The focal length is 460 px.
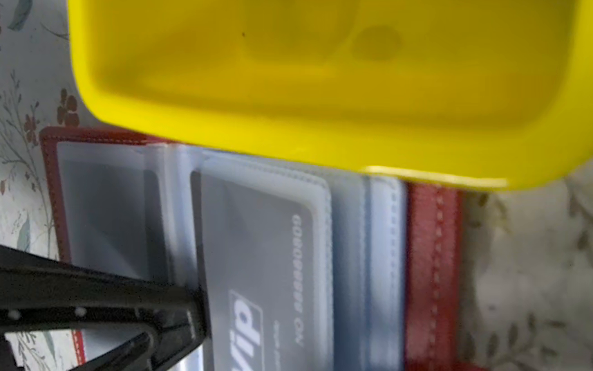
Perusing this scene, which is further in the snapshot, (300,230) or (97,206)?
(97,206)

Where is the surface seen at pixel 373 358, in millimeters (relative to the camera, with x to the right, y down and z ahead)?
(17, 34, 99)

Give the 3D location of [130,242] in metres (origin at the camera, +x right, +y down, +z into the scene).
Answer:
(-0.056, 0.018, 0.159)

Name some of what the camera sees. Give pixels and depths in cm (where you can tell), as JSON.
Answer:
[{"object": "yellow tray", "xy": [378, 133]}, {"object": "red card holder", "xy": [432, 291], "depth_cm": 9.2}]

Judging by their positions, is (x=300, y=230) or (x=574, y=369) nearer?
(x=574, y=369)

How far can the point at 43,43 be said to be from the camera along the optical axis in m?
0.187

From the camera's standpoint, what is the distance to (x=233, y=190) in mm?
119

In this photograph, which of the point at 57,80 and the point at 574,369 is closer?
the point at 574,369

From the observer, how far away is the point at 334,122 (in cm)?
6.1

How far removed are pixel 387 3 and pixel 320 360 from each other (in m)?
0.073

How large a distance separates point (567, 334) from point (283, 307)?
0.059 meters

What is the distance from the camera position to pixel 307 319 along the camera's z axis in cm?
10.5

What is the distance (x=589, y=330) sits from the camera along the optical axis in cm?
8.0

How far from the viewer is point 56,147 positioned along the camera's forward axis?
0.185 m

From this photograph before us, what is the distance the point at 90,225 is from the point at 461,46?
0.145 metres

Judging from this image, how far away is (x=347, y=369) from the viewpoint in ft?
0.334

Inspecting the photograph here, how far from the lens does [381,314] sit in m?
0.096
